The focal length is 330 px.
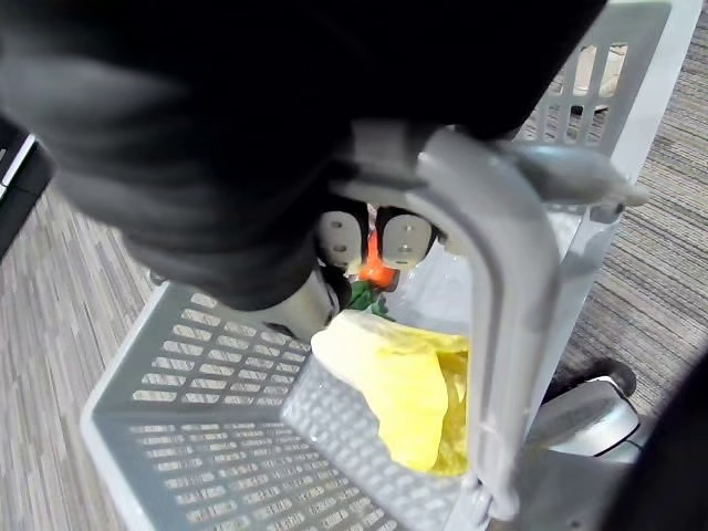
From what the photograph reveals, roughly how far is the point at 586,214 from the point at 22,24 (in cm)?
16.1

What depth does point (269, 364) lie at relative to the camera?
360 millimetres

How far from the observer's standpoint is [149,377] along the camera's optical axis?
28.9 cm

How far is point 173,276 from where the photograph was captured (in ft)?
0.23

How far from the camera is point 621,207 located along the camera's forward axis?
0.343 ft

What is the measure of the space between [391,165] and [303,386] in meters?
0.43

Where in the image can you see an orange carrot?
(374, 269)

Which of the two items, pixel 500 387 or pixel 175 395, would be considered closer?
pixel 500 387

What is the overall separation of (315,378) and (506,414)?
392 mm

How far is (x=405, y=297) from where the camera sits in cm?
36.4

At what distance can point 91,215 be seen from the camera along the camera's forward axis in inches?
2.27

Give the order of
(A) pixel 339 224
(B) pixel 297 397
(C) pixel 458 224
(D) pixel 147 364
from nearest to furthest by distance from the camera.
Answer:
(C) pixel 458 224 → (A) pixel 339 224 → (D) pixel 147 364 → (B) pixel 297 397

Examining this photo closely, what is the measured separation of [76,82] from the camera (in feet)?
0.13

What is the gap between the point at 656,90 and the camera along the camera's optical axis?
140mm

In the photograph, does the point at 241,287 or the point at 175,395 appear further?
the point at 175,395

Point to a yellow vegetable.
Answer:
(404, 386)

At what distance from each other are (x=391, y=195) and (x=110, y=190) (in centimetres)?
4.7

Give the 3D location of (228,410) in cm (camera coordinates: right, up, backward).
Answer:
(-12.0, -13.6, -34.3)

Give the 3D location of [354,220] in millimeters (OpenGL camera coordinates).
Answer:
(2, 15, -89)
